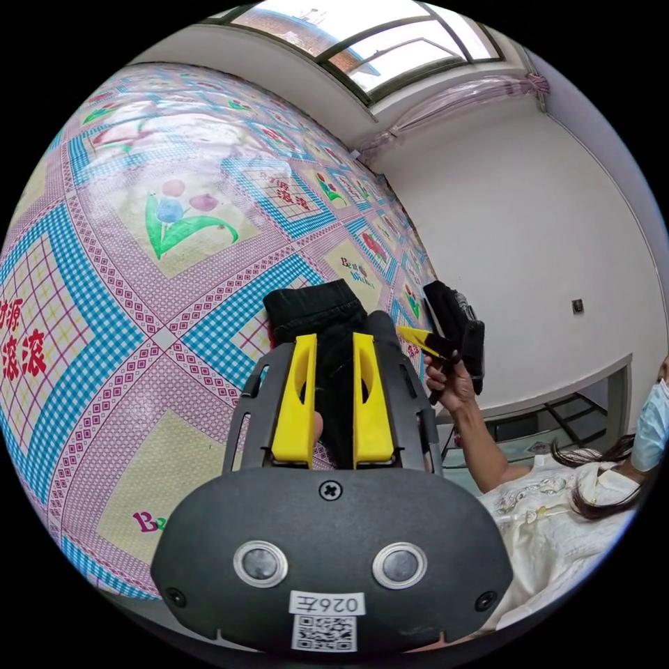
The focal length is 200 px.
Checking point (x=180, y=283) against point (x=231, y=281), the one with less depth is point (x=180, y=283).
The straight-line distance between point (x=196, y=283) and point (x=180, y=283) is 2.1 centimetres.
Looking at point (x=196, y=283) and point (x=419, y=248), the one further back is point (x=419, y=248).
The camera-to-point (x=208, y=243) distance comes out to 22.5 centimetres.
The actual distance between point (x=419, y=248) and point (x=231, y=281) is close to 159.5 centimetres.
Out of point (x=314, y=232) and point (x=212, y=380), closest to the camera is point (x=212, y=380).
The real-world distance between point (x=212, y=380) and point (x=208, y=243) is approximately 19.1 centimetres.
